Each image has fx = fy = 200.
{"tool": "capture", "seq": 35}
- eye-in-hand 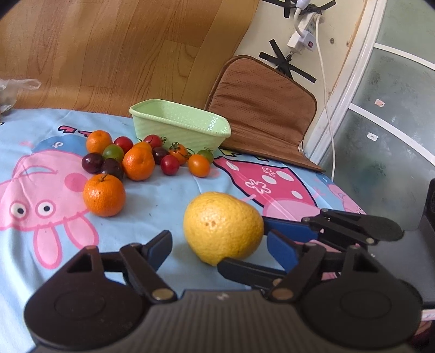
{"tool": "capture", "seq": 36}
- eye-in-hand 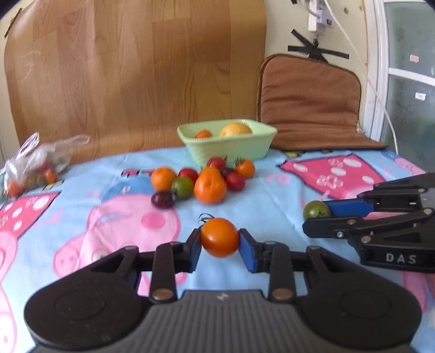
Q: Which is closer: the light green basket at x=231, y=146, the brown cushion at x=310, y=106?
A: the light green basket
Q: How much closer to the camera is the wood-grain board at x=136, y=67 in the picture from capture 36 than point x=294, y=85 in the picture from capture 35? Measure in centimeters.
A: 15.4 centimeters
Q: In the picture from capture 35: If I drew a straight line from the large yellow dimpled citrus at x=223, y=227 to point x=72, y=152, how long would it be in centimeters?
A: 23.0 centimeters
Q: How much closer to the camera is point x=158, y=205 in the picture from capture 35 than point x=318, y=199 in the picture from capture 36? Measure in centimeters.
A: 4.4 centimeters
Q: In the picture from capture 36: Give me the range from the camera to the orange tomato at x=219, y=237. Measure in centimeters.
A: 14.0 centimeters
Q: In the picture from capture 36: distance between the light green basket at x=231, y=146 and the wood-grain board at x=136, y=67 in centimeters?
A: 31.0 centimeters
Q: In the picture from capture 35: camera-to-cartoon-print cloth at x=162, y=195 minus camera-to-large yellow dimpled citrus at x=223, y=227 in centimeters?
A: 8.1 centimeters
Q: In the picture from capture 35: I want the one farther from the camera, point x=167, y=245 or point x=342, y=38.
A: point x=342, y=38
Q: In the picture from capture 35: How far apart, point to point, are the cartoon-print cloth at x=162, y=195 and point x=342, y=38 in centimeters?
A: 79.5 centimeters
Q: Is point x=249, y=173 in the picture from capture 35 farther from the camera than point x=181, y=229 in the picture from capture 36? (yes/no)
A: yes
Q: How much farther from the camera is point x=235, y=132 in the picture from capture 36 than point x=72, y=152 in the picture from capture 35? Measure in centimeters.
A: 12.7 centimeters
